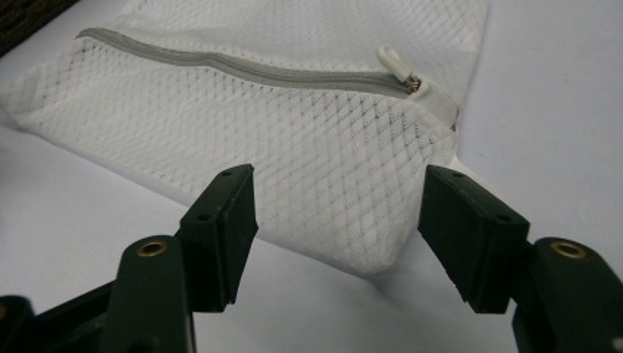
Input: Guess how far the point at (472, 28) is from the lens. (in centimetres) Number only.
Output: 19.7
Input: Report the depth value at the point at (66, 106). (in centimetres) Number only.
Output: 20.7
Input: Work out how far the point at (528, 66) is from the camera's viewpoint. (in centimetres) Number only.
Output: 17.8
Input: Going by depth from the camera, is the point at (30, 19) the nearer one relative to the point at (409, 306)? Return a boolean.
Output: False
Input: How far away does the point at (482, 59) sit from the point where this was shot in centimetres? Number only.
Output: 18.7
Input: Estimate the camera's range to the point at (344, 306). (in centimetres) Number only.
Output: 12.0
